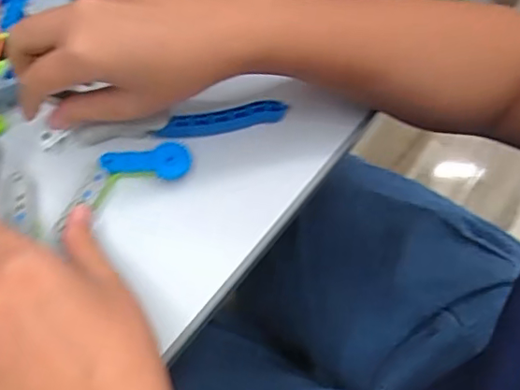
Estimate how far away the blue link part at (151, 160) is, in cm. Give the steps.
Edge pixels: (98, 161), (192, 161)
Actual span ≈ 6.0 cm
Apparent span = 192 − 98 = 94 px
Focal length ≈ 540 px
Depth = focal length × actual span / apparent span = 540 × 6.0 / 94 = 34.5 cm
